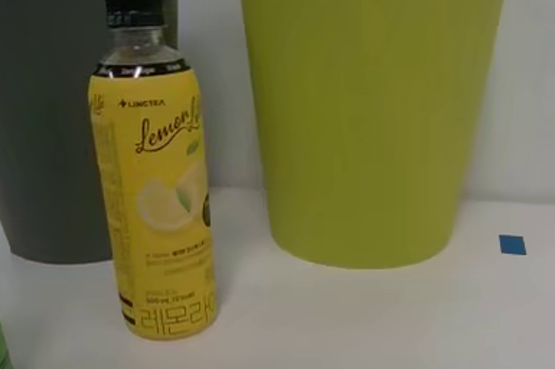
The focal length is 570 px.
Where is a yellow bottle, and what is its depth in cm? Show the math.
Location: (144, 110)
Edges: (99, 166), (204, 156)
Span in pixels = sqrt((204 - 99)^2 + (166 - 156)^2) = 105 px
Physical span ≈ 6.0 cm
Distance from the camera = focal length * physical span / span in pixels = 570 * 6.0 / 105 = 32.6 cm
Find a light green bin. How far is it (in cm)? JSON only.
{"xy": [368, 85], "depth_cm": 37.5}
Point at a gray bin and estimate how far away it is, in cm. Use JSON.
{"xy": [20, 59], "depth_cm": 38.7}
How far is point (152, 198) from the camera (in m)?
0.319
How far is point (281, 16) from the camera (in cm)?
37.6
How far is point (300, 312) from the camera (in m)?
0.390
